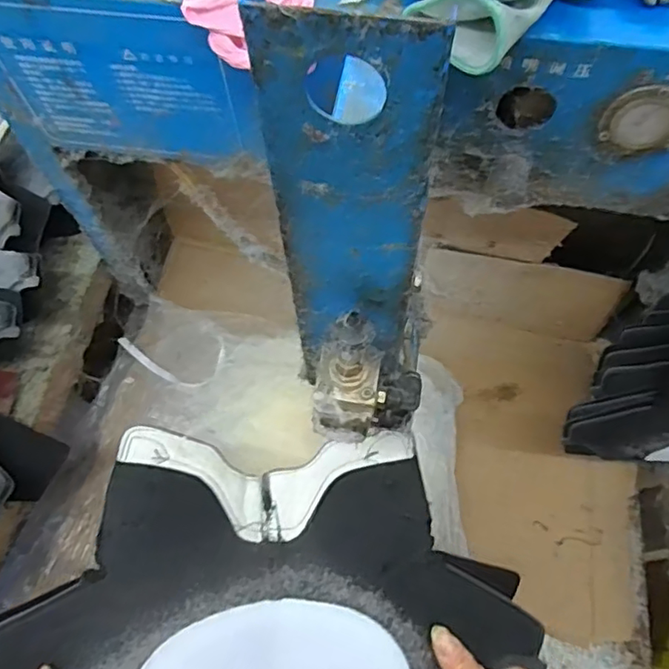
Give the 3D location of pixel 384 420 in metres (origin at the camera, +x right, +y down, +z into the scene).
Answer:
(0.034, 0.057, 0.377)

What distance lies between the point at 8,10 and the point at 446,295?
52.4 cm

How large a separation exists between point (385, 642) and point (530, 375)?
0.41 m

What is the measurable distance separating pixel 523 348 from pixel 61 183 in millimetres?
572

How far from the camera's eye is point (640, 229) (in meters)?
0.65

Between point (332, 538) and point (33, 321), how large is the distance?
1.470ft

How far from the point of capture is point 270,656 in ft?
1.35

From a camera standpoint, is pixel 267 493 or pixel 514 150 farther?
pixel 267 493

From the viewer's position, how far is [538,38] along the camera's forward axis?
1.130 ft

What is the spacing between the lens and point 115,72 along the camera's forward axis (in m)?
0.43

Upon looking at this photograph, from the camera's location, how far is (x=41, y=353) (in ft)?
2.12

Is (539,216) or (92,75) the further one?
(539,216)

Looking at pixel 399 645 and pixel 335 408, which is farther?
pixel 399 645

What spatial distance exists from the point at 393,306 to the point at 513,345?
50.6 cm

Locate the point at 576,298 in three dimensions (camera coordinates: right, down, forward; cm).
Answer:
(29.6, -4.5, 68.0)

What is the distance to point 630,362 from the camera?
520 millimetres

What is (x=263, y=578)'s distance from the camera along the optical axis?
1.411 ft

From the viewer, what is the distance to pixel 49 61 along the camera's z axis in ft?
1.41

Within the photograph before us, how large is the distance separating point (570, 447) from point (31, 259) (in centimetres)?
58.5

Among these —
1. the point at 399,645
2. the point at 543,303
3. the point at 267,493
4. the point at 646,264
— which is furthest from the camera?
the point at 543,303

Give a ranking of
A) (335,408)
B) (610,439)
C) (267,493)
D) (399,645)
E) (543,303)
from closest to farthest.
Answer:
1. (335,408)
2. (399,645)
3. (267,493)
4. (610,439)
5. (543,303)

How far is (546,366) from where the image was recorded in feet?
2.39

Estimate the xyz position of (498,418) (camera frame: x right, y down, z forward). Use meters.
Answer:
(0.201, 0.101, 0.684)
